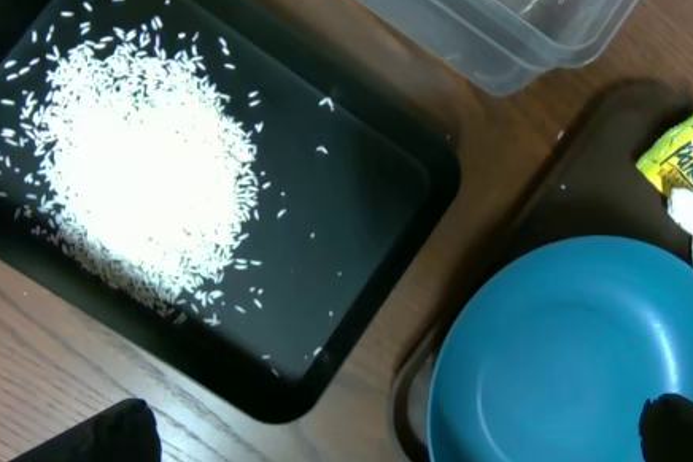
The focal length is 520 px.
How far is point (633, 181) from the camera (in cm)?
35.0
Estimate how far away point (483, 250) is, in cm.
33.7
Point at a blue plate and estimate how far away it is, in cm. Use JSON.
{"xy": [595, 329], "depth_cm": 34.0}
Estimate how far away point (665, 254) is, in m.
0.306
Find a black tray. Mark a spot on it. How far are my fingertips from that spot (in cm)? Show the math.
Where the fingertips would meet: pixel (391, 425), depth ≈ 9.5 cm
Black tray: pixel (363, 196), depth ≈ 32.5 cm
Forward = object depth - fingertip depth = 32.5 - 9.5 = 23.0 cm
Right of the fingertips ≈ -2.0 cm
Down from the fingertips ≈ -6.3 cm
Total distance = √(forward² + right² + down²) = √(23.0² + (-2.0)² + (-6.3)²) = 23.9 cm
